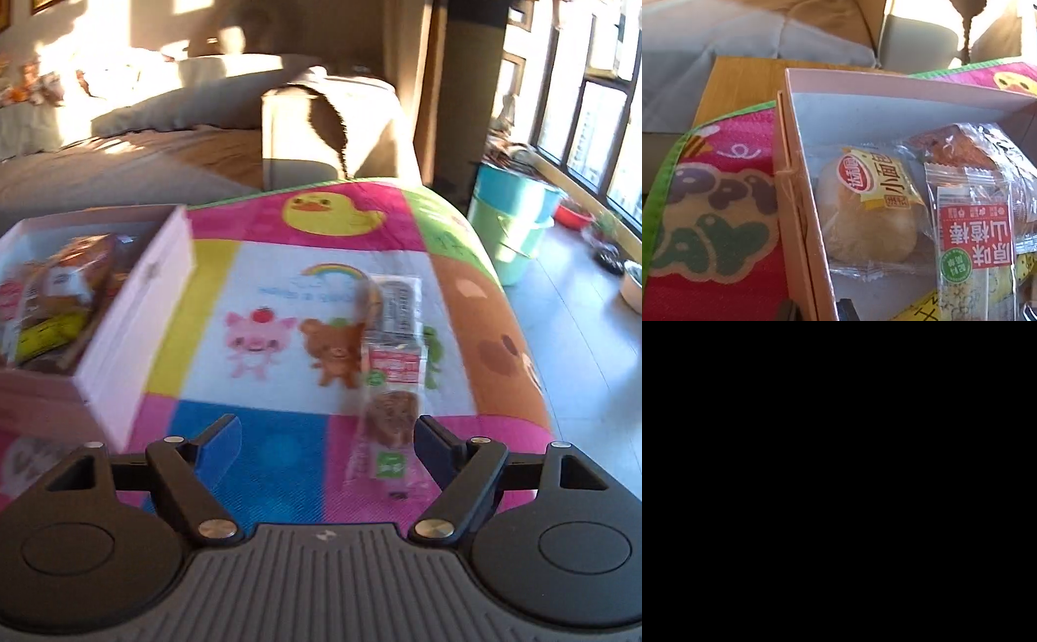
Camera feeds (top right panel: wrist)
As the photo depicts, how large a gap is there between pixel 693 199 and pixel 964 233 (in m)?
0.148

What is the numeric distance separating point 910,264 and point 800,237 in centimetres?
6.3

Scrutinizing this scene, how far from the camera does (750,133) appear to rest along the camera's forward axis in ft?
0.917

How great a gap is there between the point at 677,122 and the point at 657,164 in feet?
0.376

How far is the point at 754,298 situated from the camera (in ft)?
0.591

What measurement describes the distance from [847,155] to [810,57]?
0.490 metres

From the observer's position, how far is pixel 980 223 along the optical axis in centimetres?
17.2

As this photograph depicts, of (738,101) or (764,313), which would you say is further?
(738,101)

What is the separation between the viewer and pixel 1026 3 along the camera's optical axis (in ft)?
2.068

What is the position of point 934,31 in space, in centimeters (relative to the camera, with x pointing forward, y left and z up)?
(67.1, -16.5, 22.8)

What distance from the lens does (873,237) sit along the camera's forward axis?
0.189m

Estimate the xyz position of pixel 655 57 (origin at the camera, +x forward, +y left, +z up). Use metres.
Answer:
(0.623, 0.307, 0.182)

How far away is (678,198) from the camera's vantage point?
22.1 centimetres

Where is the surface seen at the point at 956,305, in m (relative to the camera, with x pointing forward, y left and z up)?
(0.160, -0.051, -0.061)

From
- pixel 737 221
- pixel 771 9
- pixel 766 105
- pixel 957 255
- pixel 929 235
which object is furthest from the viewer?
pixel 771 9

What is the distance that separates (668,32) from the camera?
0.638m

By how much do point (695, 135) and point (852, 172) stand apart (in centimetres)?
12.9

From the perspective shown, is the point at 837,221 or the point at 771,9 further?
the point at 771,9

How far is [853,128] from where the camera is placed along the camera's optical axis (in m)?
0.250

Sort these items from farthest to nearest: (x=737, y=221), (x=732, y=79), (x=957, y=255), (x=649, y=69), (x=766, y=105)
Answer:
(x=649, y=69) → (x=732, y=79) → (x=766, y=105) → (x=737, y=221) → (x=957, y=255)

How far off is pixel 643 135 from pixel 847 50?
16.02 inches

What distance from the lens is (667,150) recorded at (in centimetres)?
72.9

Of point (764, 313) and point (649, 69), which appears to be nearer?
point (764, 313)
